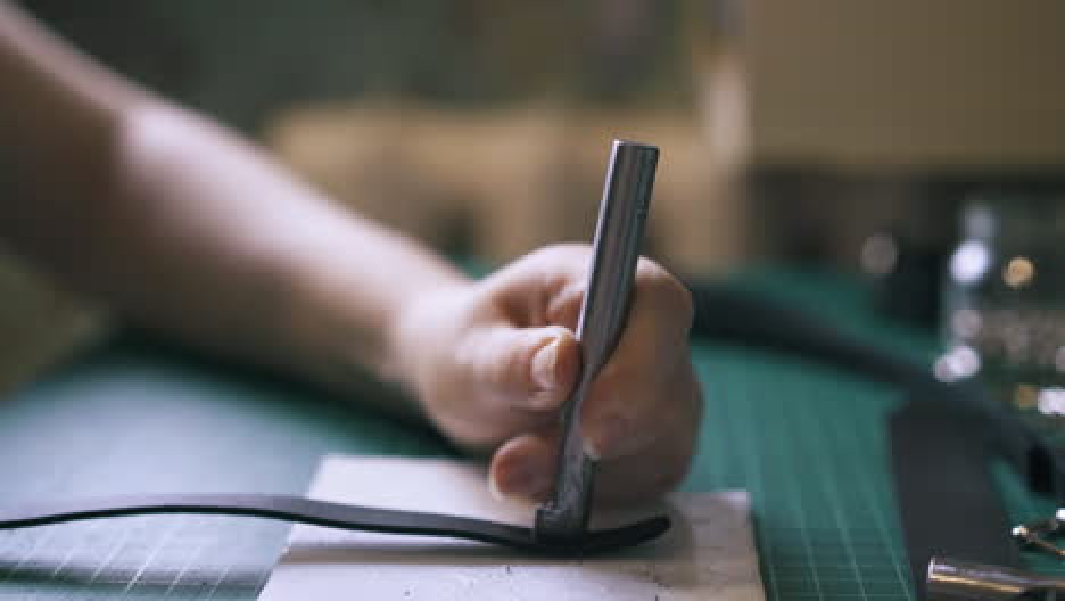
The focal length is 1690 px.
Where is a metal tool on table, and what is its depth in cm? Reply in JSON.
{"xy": [599, 326], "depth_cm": 50.8}
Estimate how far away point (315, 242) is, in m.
0.728
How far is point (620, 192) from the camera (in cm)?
49.2
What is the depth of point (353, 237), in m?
0.726
